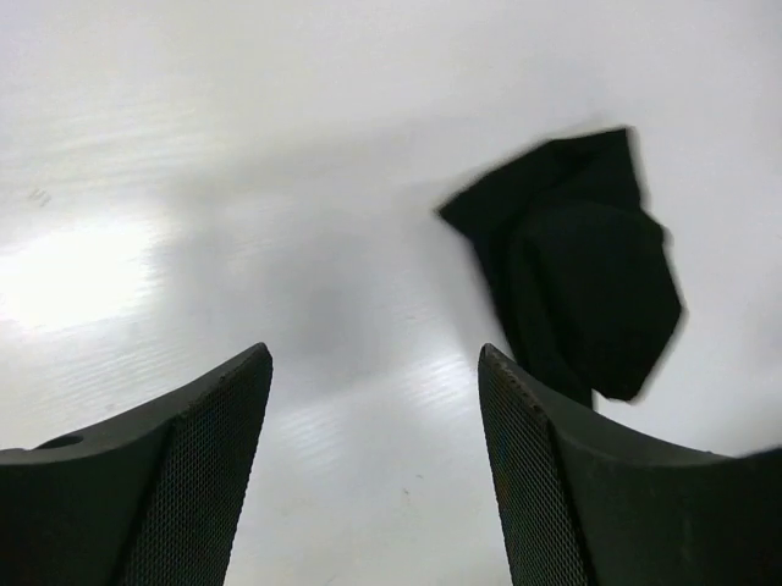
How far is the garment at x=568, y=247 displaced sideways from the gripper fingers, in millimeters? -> About 136 millimeters right.
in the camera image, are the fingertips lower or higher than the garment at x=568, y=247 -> In the camera image, the fingertips appear lower than the garment at x=568, y=247.
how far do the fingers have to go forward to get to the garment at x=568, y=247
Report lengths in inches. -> Around 6.8 inches to go.
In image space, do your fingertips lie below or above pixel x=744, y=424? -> The fingertips appear above pixel x=744, y=424 in the photo.
